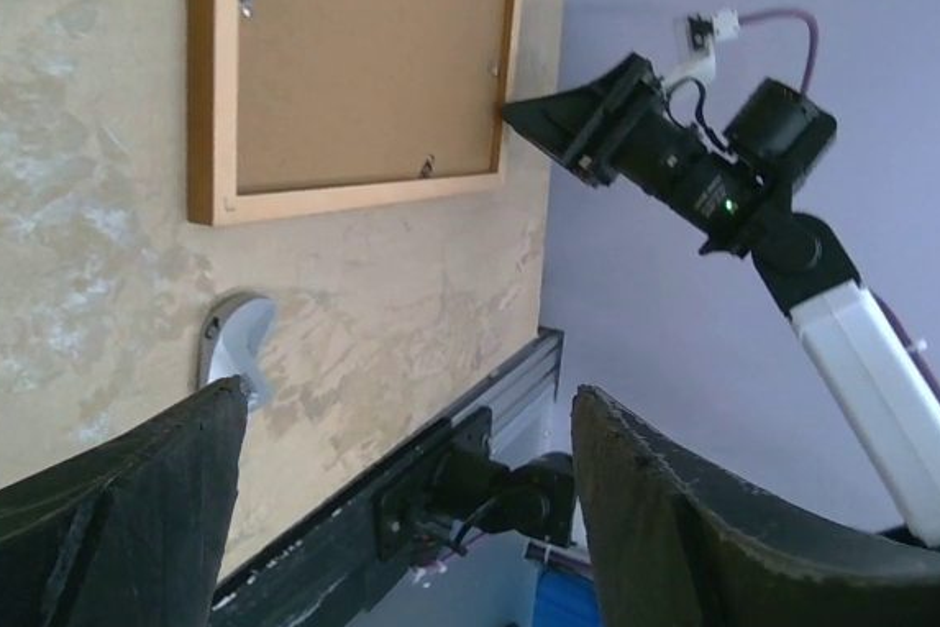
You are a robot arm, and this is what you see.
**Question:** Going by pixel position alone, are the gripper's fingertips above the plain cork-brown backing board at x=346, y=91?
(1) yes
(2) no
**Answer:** (2)

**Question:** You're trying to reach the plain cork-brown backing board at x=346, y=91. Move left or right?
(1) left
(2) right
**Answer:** (1)

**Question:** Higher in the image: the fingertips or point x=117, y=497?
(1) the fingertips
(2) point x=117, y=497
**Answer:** (1)

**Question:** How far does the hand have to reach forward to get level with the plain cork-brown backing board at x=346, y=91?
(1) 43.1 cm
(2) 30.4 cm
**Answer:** (2)

